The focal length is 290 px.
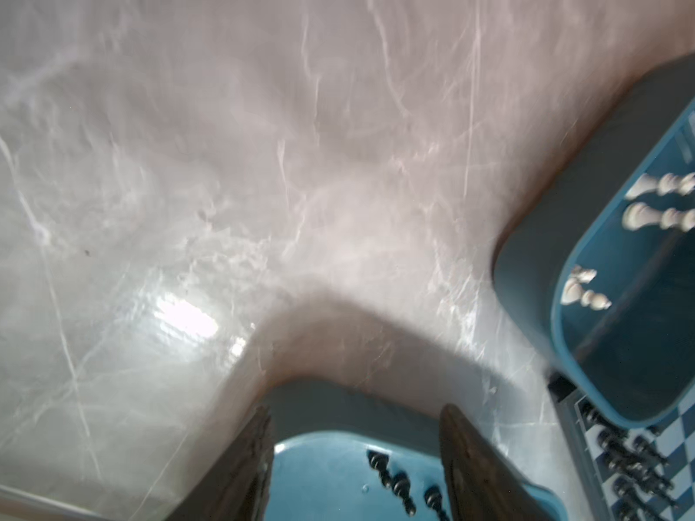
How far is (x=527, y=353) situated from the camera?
0.248m

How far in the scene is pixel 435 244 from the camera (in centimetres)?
20.6

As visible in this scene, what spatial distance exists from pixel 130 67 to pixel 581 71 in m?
0.288

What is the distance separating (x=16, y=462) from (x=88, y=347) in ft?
0.244

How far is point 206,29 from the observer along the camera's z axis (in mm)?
151

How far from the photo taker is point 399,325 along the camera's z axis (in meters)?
0.213

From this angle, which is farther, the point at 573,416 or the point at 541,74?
the point at 573,416

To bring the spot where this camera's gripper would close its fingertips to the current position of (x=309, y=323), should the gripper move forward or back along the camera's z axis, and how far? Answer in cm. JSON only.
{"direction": "forward", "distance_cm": 10.2}

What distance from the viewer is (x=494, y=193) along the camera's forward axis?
0.209 metres

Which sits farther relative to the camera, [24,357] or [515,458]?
[515,458]

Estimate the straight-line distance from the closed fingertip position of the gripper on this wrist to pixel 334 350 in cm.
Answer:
11.1

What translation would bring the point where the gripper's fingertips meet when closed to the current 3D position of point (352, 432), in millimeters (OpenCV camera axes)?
(0, 29, 48)

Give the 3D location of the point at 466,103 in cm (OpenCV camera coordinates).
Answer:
(7.9, -9.8, 19.0)

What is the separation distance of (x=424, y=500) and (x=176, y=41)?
34.6 centimetres

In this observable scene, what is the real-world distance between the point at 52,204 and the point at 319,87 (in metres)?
0.150

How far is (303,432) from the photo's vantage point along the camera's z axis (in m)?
0.138

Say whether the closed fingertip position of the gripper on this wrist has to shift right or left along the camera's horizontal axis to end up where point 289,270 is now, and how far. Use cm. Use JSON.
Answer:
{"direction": "left", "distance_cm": 3.9}

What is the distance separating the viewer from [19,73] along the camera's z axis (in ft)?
0.458

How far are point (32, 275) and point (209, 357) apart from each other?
96 mm

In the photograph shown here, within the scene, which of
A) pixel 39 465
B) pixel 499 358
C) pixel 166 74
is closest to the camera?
pixel 166 74

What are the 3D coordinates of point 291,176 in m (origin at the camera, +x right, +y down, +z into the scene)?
(-0.033, -0.047, 0.175)

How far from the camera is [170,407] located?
0.613 ft

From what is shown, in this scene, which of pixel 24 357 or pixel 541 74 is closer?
pixel 24 357

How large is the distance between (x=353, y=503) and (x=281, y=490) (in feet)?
0.196

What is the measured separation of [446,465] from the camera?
9.1 cm

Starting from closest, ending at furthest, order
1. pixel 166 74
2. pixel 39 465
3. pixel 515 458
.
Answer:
pixel 166 74, pixel 39 465, pixel 515 458

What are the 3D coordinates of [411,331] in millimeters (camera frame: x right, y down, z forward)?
(47, 49, 216)
